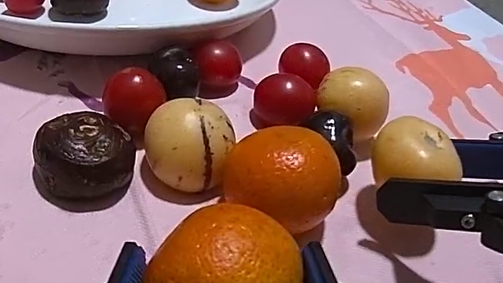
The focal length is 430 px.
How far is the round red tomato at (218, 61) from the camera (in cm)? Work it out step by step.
Actual size ≈ 2.8 cm
Endpoints: (212, 40), (226, 88)
Apparent size = √((226 − 212)² + (88 − 40)²) = 50 px
Depth = focal length × actual size ÷ apparent size = 430 × 2.8 ÷ 50 = 24.1 cm
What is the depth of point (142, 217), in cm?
16.9
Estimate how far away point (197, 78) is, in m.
0.216
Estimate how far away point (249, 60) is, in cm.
26.9
